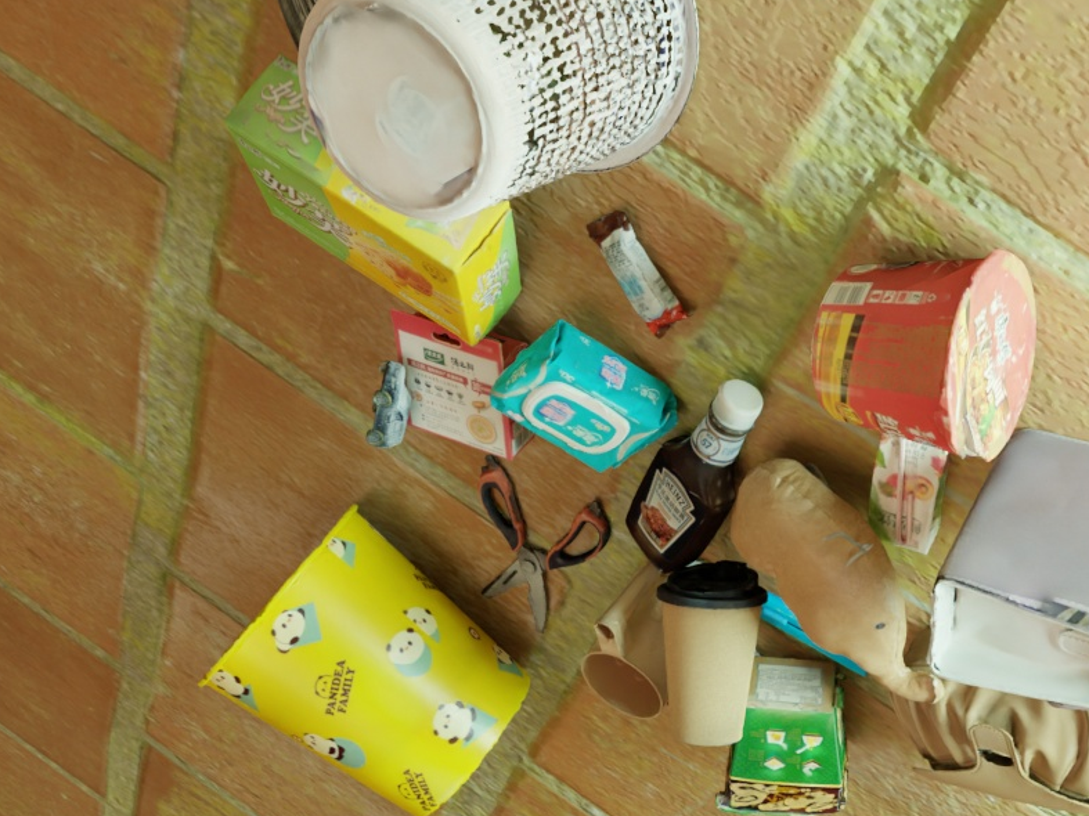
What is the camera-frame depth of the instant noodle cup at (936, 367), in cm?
84.1
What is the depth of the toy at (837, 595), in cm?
98.2
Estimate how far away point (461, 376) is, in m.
1.080
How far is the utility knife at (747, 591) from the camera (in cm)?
112.3
